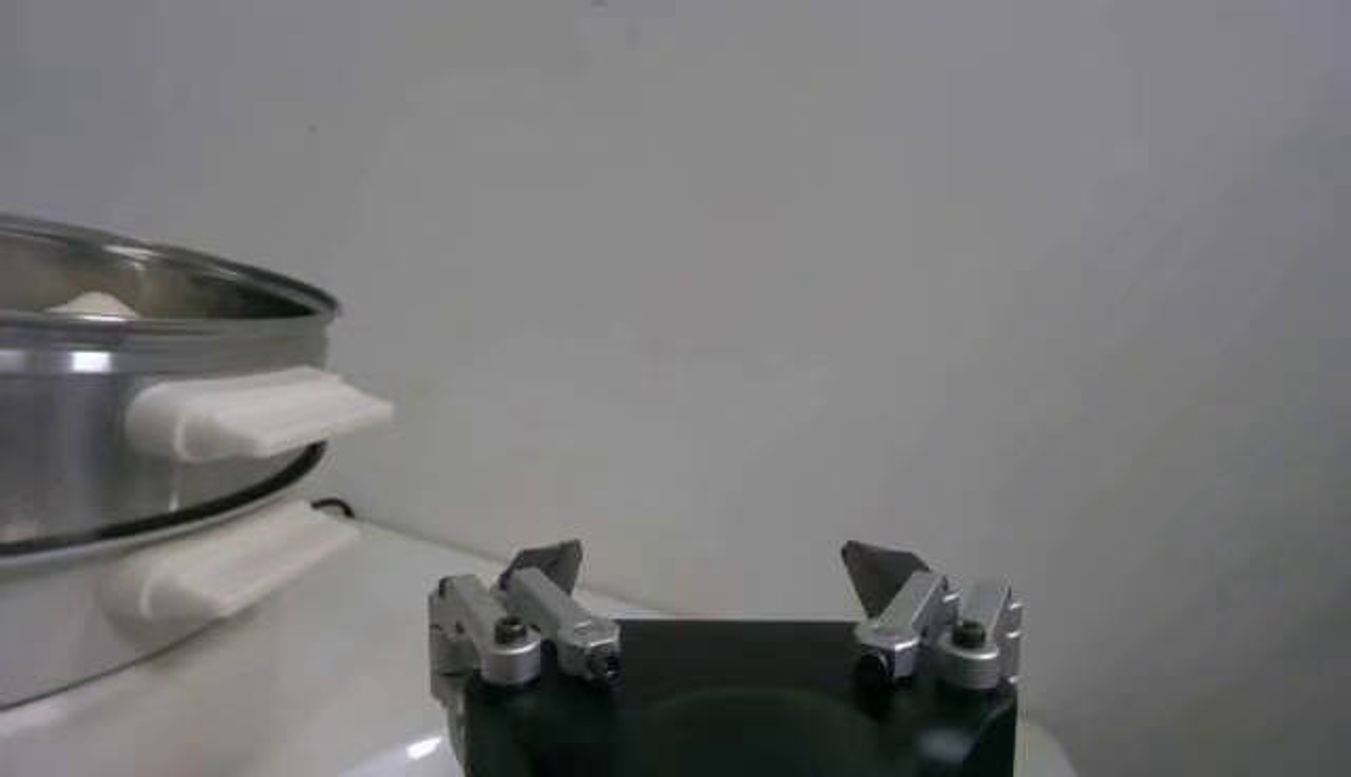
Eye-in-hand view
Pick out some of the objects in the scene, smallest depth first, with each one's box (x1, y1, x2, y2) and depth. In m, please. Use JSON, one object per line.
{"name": "silver metal steamer pot", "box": [0, 215, 391, 557], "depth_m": 0.220}
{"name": "white electric cooker base", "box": [0, 526, 1074, 777], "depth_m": 0.408}

